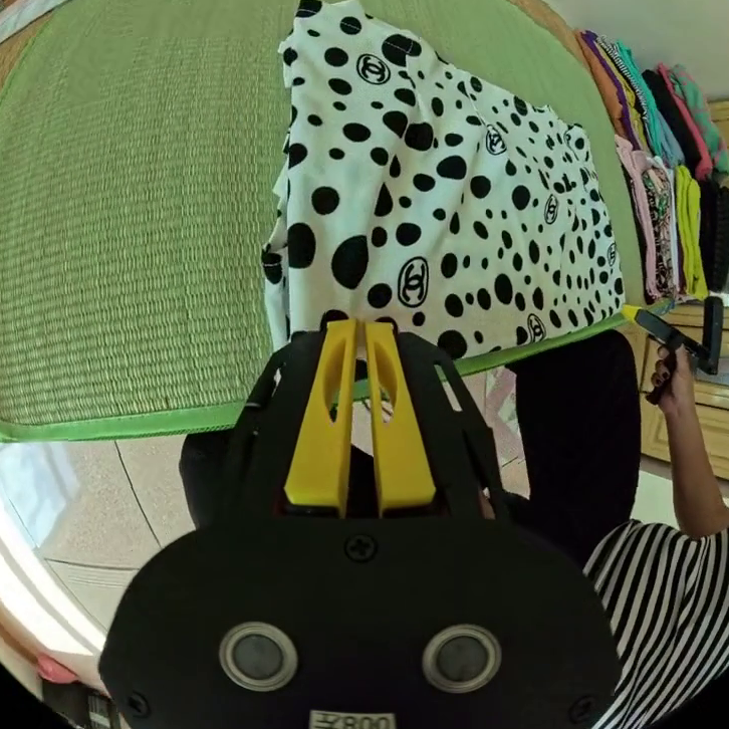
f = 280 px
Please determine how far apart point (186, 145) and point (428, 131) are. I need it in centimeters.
20.8 cm or so.

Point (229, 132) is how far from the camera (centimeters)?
Somewhere near 15.4 cm.

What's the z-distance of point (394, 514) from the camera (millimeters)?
Its depth is about 66 mm.

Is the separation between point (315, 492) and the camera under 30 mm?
nope

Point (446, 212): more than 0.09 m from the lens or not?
yep

